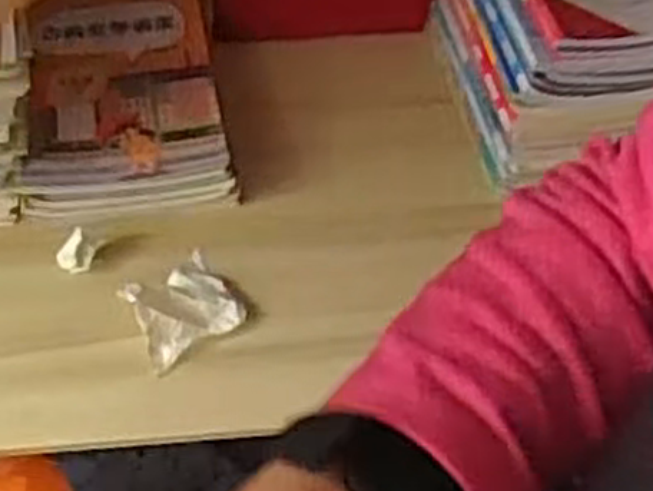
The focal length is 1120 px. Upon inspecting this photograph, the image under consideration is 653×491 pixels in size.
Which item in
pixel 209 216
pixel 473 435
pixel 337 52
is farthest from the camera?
pixel 337 52

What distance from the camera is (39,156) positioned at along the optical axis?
1.118 meters

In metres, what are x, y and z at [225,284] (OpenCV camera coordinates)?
(-0.100, 0.038, 1.111)

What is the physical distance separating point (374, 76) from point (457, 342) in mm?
1009

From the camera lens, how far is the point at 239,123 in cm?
117.6

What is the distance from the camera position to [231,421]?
40.24 inches

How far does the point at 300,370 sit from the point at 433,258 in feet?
0.653

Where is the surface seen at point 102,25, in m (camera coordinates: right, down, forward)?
(-0.254, -0.250, 1.266)

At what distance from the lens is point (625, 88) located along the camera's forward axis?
1.100m

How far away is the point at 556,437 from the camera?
350 mm

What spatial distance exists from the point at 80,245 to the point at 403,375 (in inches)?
31.81

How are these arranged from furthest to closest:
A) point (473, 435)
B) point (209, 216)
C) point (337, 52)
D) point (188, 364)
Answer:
point (337, 52) → point (209, 216) → point (188, 364) → point (473, 435)

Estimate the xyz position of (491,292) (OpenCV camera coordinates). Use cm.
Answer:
(5.1, 1.5, 35.9)

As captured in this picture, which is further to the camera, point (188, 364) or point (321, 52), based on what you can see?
point (321, 52)

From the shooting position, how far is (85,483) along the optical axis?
1424mm

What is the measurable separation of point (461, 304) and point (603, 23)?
30.79 inches

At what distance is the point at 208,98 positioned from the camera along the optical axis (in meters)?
1.188

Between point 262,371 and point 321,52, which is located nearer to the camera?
point 262,371

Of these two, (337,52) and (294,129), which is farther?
(337,52)

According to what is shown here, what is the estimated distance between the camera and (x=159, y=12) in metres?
1.288

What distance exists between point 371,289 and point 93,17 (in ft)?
1.497

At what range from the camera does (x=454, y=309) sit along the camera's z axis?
35.8cm

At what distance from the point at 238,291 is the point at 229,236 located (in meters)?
0.064
